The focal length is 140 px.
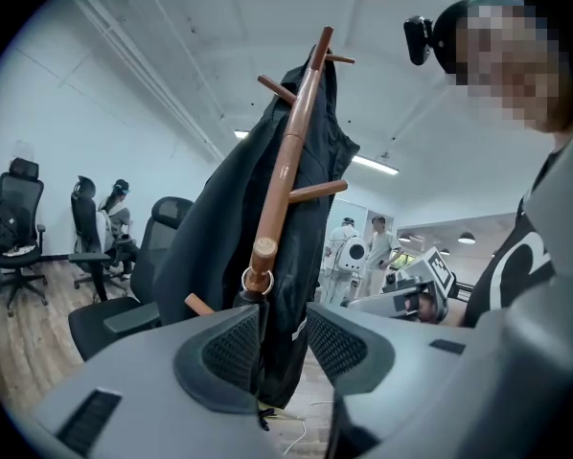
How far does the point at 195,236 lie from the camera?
21.4cm

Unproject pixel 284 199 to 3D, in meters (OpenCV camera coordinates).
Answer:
(-0.003, -0.039, 0.186)

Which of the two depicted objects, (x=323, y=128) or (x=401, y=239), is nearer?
(x=323, y=128)

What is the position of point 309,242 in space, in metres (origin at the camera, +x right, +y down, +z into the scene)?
(0.036, 0.020, 0.217)

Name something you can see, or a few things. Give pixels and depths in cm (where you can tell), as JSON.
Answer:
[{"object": "umbrella", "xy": [251, 302]}, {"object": "stand peg", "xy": [263, 250], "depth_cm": 10.0}]

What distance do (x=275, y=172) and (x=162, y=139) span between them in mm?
3507

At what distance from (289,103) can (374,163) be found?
3.10 m

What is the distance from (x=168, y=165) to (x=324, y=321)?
365.4 centimetres

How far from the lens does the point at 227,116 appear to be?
294.7 cm

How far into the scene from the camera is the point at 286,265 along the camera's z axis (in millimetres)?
198

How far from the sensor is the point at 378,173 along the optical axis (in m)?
3.67

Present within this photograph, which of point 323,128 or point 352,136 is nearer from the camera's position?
point 323,128

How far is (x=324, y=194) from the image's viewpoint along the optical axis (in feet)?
0.65

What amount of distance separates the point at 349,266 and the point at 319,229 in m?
1.71

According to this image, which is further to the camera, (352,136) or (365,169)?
(365,169)

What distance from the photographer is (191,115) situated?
2.08 m

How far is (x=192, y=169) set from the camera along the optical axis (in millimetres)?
3025

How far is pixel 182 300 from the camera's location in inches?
7.84
